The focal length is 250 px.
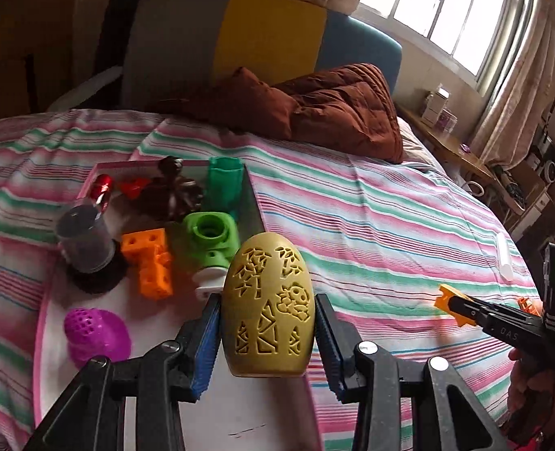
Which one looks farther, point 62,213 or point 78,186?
point 78,186

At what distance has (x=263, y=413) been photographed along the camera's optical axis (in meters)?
0.14

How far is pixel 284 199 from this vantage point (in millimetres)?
314

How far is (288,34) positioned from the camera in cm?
72.2

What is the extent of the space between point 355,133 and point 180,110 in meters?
0.33

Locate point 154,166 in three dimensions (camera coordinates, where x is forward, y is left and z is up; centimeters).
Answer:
(25.7, 14.1, 6.9)

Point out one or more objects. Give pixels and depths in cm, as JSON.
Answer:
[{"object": "grey cylinder", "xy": [85, 240], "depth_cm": 13.7}, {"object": "wooden shelf", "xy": [452, 148], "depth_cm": 87.6}, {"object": "orange cube block", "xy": [151, 267], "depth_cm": 17.3}, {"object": "teal cup", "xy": [225, 183], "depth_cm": 23.7}, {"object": "green fitting", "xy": [209, 238], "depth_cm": 18.5}, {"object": "brown quilt", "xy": [314, 108], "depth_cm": 43.4}]

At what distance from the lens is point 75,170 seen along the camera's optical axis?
254 mm

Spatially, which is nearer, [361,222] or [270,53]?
[361,222]

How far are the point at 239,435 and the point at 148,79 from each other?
1069 mm

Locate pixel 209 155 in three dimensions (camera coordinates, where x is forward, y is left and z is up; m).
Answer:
(0.345, 0.098, 0.102)

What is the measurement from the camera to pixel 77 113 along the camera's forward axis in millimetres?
348

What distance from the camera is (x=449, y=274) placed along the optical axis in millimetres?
320

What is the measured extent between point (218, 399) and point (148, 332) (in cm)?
7.3

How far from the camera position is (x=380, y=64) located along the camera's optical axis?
2.659ft

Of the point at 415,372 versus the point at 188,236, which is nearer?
the point at 415,372

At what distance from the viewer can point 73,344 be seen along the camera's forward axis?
0.336 ft

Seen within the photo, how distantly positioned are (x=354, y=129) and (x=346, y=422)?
466 mm
